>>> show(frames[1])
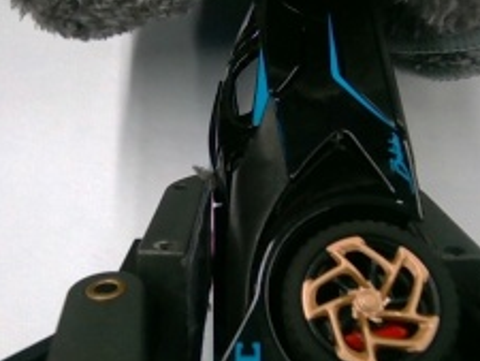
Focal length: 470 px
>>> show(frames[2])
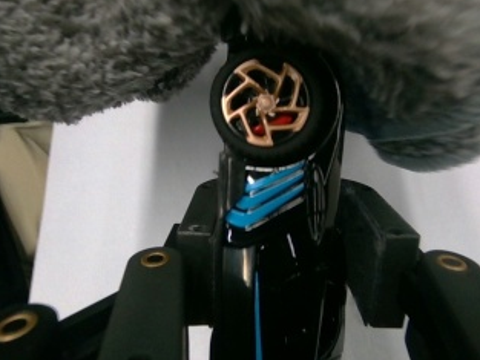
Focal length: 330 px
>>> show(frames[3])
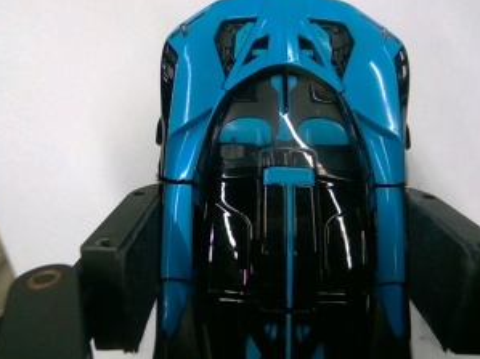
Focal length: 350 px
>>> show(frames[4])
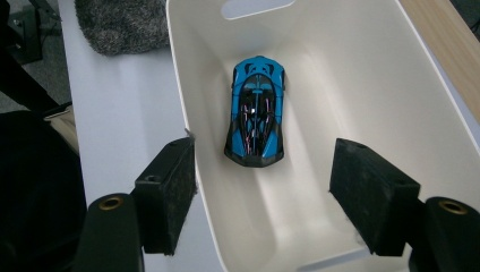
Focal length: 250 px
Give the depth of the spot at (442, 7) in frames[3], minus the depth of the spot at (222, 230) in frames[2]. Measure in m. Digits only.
0.086
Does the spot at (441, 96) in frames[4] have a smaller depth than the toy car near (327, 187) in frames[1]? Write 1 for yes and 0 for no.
0
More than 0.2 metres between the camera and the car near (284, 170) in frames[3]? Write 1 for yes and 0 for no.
0
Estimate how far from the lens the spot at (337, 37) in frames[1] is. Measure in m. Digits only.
0.086
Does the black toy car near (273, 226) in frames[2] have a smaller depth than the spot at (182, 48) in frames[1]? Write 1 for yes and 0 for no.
1
